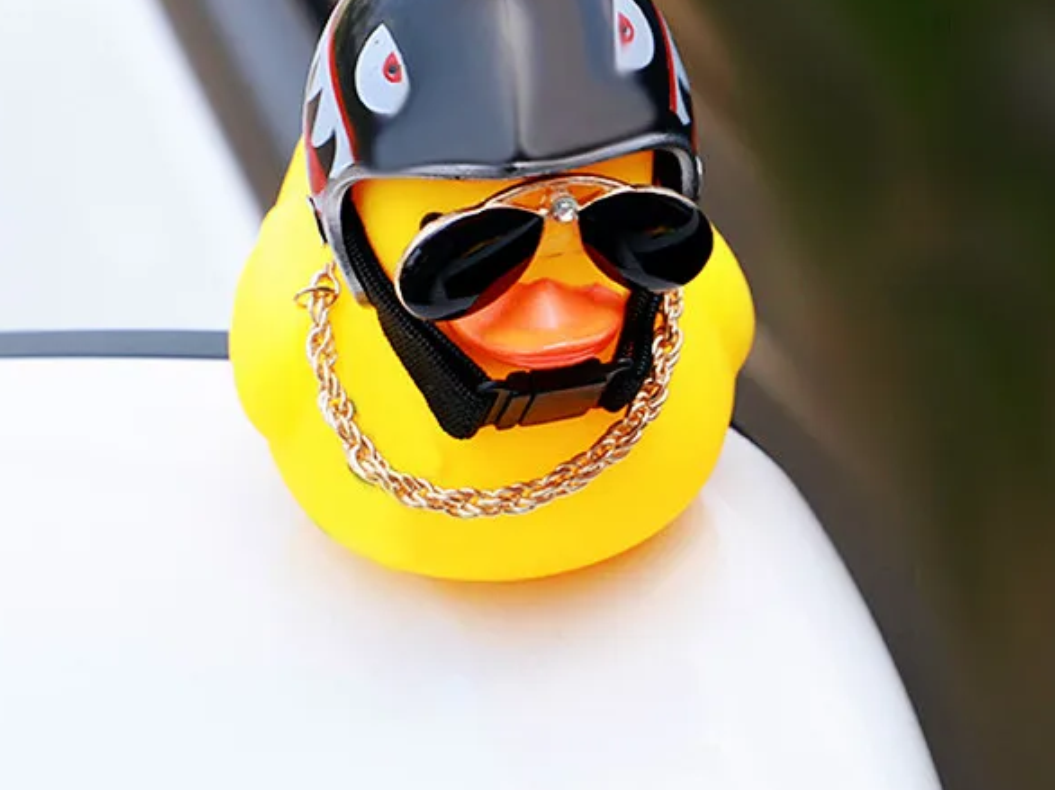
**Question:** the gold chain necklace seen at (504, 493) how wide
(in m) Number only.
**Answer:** 0.047

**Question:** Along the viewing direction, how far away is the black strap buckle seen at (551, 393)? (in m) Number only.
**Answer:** 0.335

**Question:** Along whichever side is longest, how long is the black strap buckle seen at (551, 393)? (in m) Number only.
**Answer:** 0.021

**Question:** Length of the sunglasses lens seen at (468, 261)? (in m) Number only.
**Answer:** 0.022

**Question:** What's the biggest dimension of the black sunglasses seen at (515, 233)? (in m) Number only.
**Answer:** 0.042

